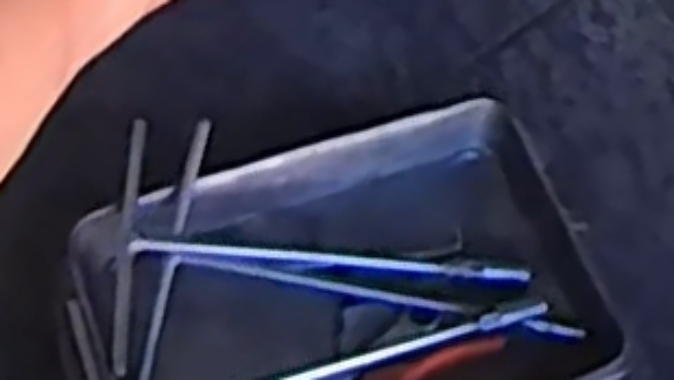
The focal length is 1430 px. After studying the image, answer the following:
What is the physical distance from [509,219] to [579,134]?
0.097 m

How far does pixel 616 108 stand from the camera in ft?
3.550

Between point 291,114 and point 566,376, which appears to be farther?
point 291,114

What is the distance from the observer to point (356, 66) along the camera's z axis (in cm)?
108.8

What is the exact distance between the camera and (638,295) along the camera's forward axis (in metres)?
1.006

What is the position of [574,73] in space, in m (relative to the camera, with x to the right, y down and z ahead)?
(0.184, -0.090, 1.100)

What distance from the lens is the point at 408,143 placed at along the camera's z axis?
40.75 inches

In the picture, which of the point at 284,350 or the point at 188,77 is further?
the point at 188,77

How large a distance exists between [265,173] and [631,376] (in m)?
0.291

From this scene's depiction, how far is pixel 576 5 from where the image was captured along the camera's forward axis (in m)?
1.144

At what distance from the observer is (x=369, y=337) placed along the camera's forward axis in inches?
38.49

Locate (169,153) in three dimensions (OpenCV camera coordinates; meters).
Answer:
(-0.116, -0.025, 1.004)

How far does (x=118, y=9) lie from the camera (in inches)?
14.98

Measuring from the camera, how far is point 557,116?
1.071 metres

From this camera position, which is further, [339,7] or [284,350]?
[339,7]

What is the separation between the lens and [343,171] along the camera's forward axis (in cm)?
102.5

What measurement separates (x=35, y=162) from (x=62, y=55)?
2.451ft

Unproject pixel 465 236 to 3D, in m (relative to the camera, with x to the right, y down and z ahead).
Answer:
(0.092, 0.033, 1.015)

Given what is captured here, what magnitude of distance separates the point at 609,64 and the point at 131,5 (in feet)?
2.533

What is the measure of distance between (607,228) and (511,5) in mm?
218

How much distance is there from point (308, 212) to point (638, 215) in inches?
9.42
